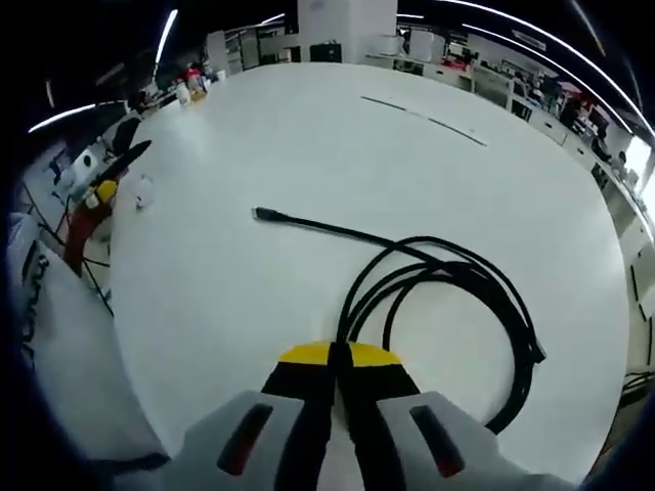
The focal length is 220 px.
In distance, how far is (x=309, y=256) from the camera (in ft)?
0.542

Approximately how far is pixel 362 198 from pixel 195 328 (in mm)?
185

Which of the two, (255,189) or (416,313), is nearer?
(416,313)

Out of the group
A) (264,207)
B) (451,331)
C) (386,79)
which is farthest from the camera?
(386,79)

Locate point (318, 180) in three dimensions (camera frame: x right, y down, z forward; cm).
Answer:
(-2.2, -7.2, 21.9)

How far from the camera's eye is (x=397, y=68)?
2092mm

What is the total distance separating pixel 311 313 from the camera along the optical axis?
13.9 centimetres

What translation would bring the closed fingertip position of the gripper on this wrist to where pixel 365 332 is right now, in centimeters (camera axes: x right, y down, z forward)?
(0.5, -0.1, 0.3)

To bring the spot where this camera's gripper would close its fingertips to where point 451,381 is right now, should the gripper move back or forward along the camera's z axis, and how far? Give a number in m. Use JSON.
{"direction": "back", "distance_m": 0.021}

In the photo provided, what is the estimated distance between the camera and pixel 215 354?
0.393ft

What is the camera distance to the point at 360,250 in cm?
16.7

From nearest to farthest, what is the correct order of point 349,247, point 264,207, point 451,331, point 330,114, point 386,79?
point 451,331 → point 349,247 → point 264,207 → point 330,114 → point 386,79

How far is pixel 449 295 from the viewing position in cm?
14.2

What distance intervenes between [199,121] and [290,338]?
0.622 meters

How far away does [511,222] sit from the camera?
18.3cm

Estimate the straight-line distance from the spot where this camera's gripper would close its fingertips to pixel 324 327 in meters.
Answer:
0.022

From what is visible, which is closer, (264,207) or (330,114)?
(264,207)

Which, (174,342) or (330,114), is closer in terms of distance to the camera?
(174,342)

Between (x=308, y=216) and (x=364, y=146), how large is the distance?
0.141 m

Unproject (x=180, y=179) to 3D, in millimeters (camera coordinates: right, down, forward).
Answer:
(-241, -105, 248)

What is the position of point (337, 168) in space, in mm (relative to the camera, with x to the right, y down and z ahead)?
(-3, -91, 232)

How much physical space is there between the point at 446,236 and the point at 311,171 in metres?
0.157

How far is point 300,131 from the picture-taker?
297 millimetres

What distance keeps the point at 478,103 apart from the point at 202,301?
85.5 centimetres

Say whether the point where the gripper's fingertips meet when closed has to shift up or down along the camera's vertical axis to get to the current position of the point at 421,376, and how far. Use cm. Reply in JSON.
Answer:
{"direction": "down", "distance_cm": 2.5}

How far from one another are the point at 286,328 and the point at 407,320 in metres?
0.081

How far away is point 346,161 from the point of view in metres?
0.240
